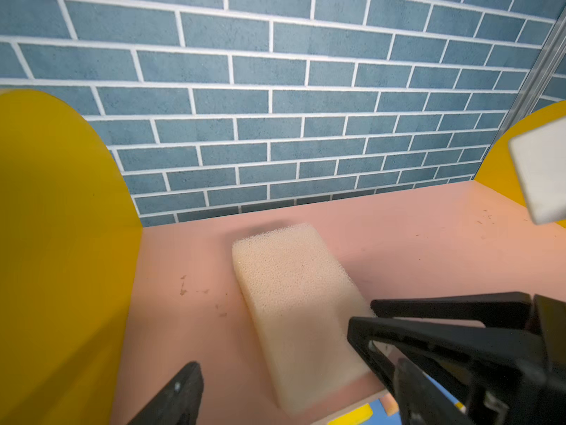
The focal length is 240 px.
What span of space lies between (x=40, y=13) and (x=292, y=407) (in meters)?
0.455

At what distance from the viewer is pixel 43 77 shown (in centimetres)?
33.2

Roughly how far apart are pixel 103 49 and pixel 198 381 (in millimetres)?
404

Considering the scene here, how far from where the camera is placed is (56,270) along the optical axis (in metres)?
0.109

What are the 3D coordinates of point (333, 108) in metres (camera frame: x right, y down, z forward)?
(0.097, -0.181, 0.465)

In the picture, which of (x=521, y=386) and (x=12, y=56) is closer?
(x=521, y=386)

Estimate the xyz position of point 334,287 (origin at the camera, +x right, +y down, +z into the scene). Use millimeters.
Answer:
(36, 49, 161)

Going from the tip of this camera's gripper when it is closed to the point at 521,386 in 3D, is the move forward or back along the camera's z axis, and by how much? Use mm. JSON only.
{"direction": "back", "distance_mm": 18}

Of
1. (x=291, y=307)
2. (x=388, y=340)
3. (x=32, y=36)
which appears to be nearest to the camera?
(x=388, y=340)

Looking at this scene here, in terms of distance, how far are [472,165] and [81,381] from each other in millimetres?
876

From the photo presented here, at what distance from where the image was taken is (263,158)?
470mm

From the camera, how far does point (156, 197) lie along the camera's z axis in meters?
0.450

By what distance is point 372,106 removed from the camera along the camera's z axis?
0.487 metres

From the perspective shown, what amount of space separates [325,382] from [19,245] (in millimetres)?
150

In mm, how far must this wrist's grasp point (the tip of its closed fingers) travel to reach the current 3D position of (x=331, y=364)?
58

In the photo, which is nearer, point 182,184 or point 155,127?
point 155,127

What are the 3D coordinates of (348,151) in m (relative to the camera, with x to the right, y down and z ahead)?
(0.145, -0.120, 0.523)

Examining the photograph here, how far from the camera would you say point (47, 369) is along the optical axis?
0.092m

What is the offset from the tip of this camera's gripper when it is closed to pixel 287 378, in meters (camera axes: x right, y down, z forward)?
(-0.001, 0.030, 0.040)

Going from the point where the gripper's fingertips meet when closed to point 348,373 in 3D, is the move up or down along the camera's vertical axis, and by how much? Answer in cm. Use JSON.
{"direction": "down", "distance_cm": 3.2}

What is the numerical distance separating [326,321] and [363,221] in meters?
0.155

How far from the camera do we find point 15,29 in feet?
1.007

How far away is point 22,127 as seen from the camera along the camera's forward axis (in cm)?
10.8

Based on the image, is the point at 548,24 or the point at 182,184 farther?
the point at 548,24

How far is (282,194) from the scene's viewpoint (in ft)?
1.719

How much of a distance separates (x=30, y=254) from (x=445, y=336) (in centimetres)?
17.5

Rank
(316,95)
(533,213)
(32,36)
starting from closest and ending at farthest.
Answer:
(533,213)
(32,36)
(316,95)
